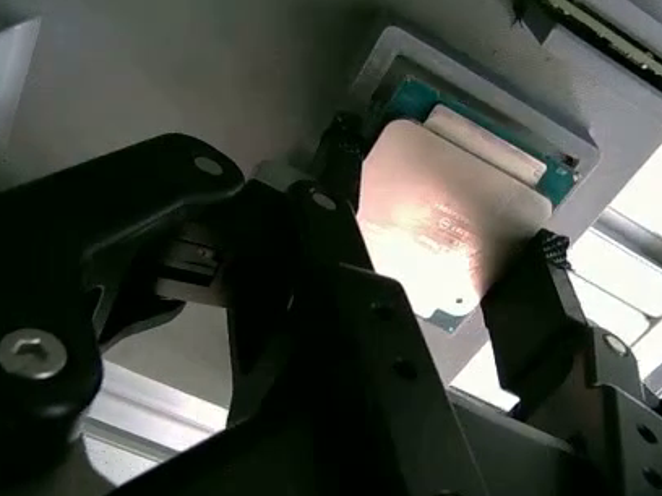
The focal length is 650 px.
How far from the camera would you say the green-lined grey nest at 476,111 is? Reply in plain English. Answer: Along the camera's viewing axis, the green-lined grey nest at 476,111 is 5.5 inches out.
Point 104,20 and point 565,308: which of them is farther from the lens? Reply in plain English. Answer: Checking point 104,20 against point 565,308, the farther from the camera turns out to be point 104,20.
Find out if the cpu at 432,214 is farther than 3 inches from the camera
Write 1 for yes and 0 for no. Answer: 1
At what distance from the camera does point 5,47 appear? Reply in plain English. Answer: The distance between the lens and point 5,47 is 5.8 inches.
